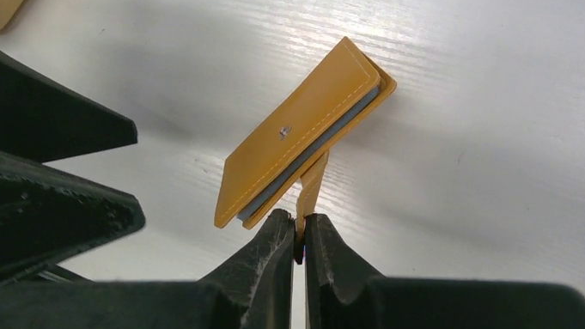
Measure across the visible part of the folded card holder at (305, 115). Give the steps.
Real span ≈ 10.2 cm
Edge pixels: (246, 229), (358, 47)
Span in pixels = √((358 - 246)² + (229 - 47)²) = 214 px
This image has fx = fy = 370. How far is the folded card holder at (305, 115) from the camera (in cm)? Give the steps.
Depth = focal length · real span / span in pixels = 370 · 10.2 / 214 = 17.6 cm
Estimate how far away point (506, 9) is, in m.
0.197
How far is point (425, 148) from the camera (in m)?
0.219
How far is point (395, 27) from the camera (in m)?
0.212
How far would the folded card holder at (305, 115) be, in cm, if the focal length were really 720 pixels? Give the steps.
Depth = focal length · real span / span in pixels = 720 · 10.2 / 214 = 34.3 cm
